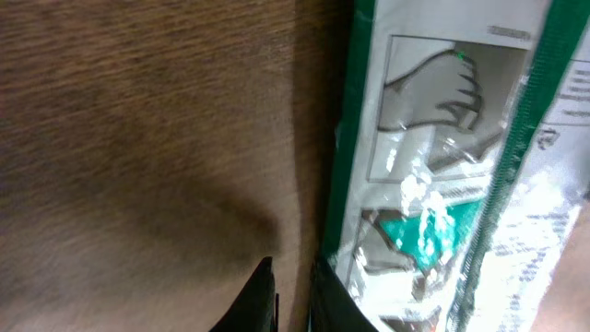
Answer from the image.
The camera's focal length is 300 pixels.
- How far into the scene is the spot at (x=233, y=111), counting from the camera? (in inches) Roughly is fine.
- 3 inches
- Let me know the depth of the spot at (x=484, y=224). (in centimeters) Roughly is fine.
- 12 centimeters
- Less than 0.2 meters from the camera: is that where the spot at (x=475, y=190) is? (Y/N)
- Y
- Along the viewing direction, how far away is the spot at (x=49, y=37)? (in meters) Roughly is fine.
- 0.06 meters
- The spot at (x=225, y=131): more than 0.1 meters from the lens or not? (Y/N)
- N
